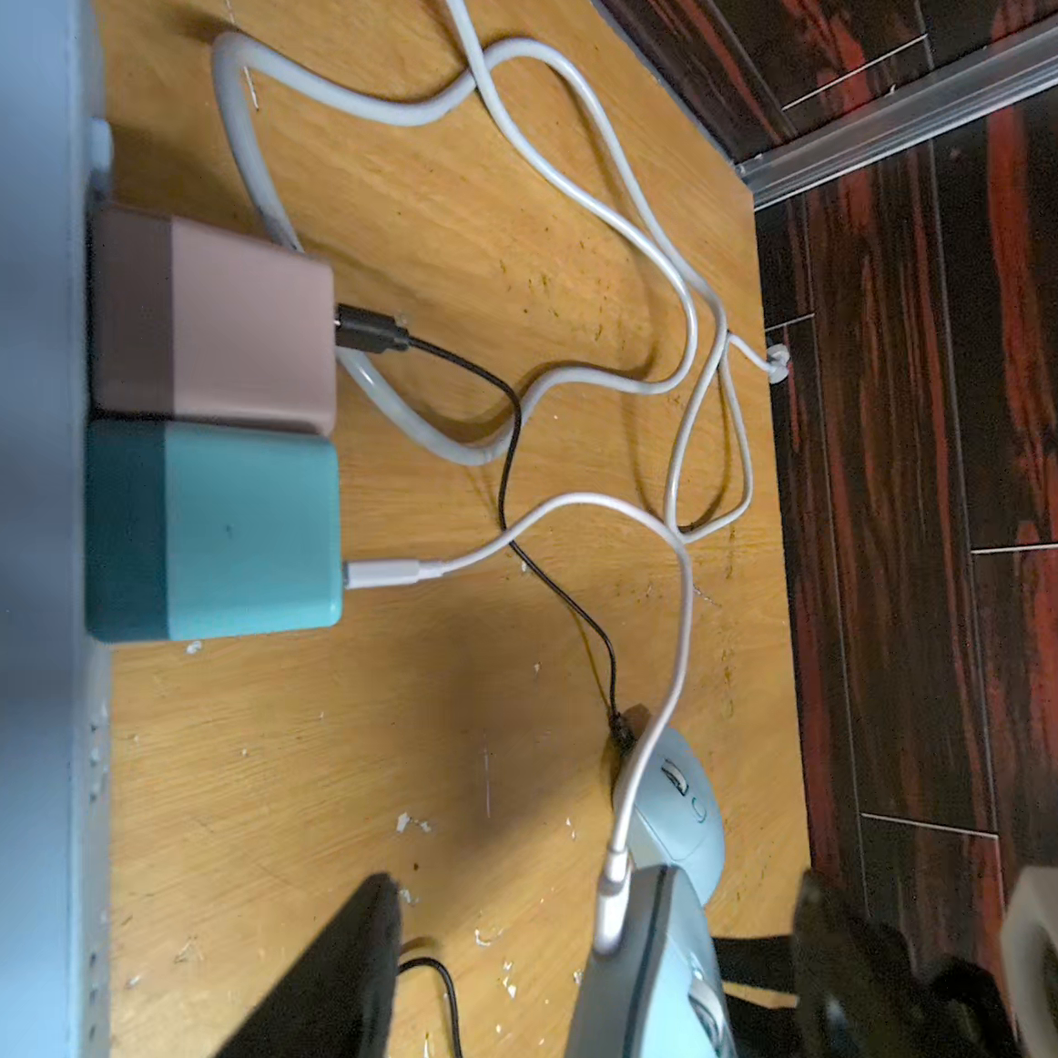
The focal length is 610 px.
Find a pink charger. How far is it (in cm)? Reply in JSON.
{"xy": [212, 305], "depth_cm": 12.8}
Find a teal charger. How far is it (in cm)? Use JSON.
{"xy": [212, 506], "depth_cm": 12.3}
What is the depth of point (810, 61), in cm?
44.7
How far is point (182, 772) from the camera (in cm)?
16.4
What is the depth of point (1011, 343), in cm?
49.4
